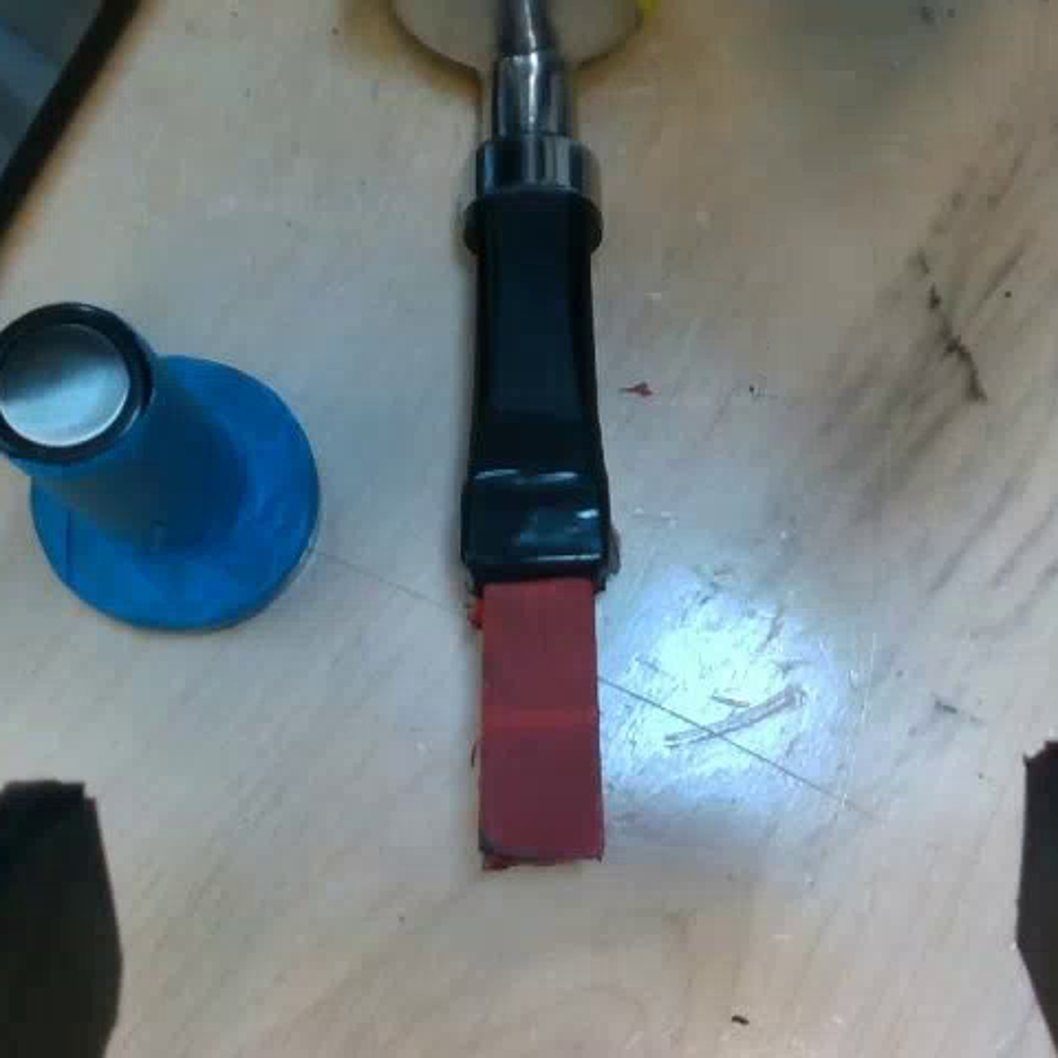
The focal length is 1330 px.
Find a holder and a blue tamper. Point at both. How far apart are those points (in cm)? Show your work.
Holder: at (532, 378), depth ≈ 23.3 cm
Blue tamper: at (144, 474), depth ≈ 19.9 cm
Difference in the image plane ≈ 6.0 cm
Depth difference = 23.3 − 19.9 = 3.4 cm
Straight-line distance = √(difference in the image plane² + depth difference²) = √(6.0² + 3.4²) = 6.9 cm
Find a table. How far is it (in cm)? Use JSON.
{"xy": [918, 441], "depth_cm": 25.6}
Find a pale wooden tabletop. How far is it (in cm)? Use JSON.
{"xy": [918, 552], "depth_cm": 25.3}
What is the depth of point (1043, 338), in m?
0.260
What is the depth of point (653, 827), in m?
0.243
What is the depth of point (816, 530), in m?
0.253
